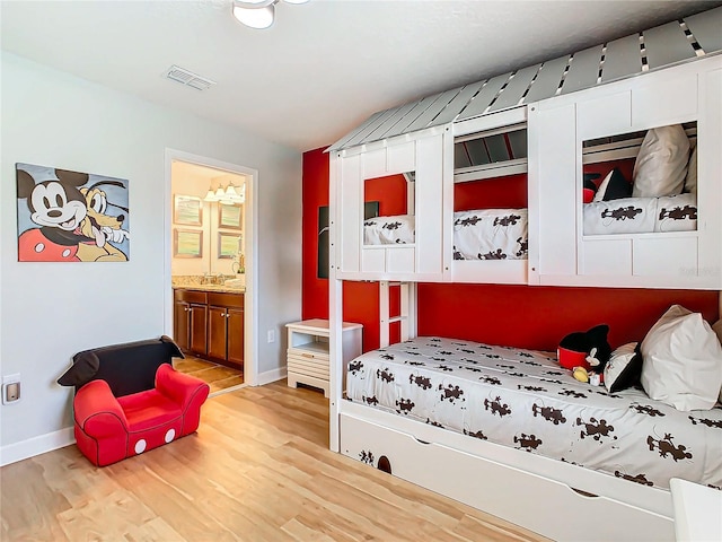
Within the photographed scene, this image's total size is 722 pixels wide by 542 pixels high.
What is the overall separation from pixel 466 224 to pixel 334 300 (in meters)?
0.98

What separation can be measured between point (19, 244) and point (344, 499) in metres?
2.45

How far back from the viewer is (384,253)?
2246 millimetres

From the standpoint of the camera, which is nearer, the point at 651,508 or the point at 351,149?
the point at 651,508

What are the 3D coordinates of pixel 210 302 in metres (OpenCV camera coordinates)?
(-1.74, 0.36, 4.25)

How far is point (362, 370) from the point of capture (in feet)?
7.52

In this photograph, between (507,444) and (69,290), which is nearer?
(507,444)

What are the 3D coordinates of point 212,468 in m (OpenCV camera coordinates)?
(-0.89, 1.18, 2.20)

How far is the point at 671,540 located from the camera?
1.39 metres

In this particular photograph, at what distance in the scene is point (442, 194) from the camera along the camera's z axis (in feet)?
6.60

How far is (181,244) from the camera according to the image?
5.12 m

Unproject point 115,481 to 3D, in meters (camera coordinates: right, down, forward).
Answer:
(-1.37, 1.17, 2.05)

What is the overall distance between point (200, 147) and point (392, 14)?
207 cm

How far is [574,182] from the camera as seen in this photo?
1.65 m

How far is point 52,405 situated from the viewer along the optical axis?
242 centimetres

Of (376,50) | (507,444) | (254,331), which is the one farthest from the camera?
(254,331)

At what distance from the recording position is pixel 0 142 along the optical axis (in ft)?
7.20

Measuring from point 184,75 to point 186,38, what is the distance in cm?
44

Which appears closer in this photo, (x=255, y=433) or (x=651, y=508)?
(x=651, y=508)

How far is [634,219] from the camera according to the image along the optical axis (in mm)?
1538

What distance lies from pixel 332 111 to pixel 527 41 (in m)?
1.48

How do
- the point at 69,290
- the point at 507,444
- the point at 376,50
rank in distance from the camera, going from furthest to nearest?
the point at 69,290
the point at 376,50
the point at 507,444

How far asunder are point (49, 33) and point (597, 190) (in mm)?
3046
